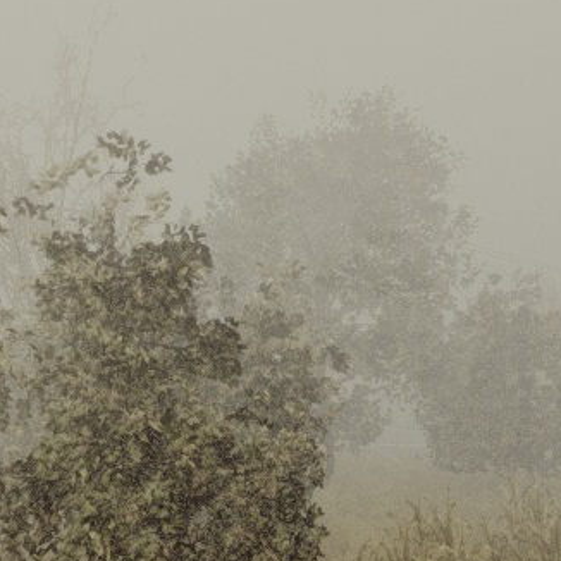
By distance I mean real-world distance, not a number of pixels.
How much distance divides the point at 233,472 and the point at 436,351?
56.8 ft

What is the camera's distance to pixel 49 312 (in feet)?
23.5

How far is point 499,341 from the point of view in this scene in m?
20.6

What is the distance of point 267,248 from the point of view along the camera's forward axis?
61.2ft

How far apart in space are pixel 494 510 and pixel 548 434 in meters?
4.83

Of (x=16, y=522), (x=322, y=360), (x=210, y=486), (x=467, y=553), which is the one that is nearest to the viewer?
(x=16, y=522)

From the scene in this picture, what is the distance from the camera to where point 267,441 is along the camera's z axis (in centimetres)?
791

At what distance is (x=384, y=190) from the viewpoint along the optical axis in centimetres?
2129

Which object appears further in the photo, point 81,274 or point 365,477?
point 365,477

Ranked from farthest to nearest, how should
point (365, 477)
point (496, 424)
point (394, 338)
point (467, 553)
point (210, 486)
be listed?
point (365, 477) → point (496, 424) → point (394, 338) → point (467, 553) → point (210, 486)

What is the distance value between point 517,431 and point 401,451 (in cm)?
1415

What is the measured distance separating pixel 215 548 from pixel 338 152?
572 inches

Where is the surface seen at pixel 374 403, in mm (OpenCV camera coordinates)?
(3307, 4449, 22734)

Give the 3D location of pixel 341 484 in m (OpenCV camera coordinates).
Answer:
(1.78, 6.53, 20.04)

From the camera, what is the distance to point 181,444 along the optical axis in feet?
22.1

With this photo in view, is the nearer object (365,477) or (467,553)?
(467,553)

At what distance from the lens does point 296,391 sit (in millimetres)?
11980

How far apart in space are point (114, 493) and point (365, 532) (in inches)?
296

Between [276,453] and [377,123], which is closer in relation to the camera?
[276,453]

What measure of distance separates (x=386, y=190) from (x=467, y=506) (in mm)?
10635

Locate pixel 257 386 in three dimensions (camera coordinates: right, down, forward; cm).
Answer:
(-57, 207, 1171)

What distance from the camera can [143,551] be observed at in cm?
667

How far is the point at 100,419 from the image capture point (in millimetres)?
7202
